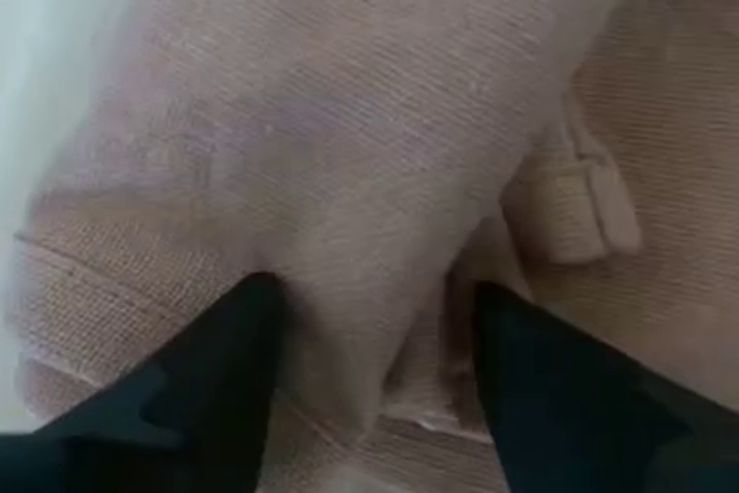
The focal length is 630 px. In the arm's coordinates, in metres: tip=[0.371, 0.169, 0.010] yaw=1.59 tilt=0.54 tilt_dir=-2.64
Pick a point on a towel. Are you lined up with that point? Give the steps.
Towel: pixel (364, 265)
Going straight down, the gripper lands at: (381, 303)
Error right in the picture ≈ 0.000 m
Error up in the picture ≈ 0.007 m
Picture right, in the arm's axes = (cos(yaw), sin(yaw)) = (cos(1.59), sin(1.59)) = (-0.019, 1.000)
Picture up, in the arm's axes = (-sin(yaw), cos(yaw)) = (-1.000, -0.019)
Move = error right · picture right + error up · picture up = 0.000 · (-0.019, 1.000) + 0.007 · (-1.000, -0.019) = (-0.007, 0.000) m
Target = tip + move = (0.371, 0.169) + (-0.007, 0.000) = (0.364, 0.169) m
Distance to move = √((-0.007)² + 0.000²) = 0.007 m
Lined up (within 0.02 m)? 0.007 < 0.02, so yes
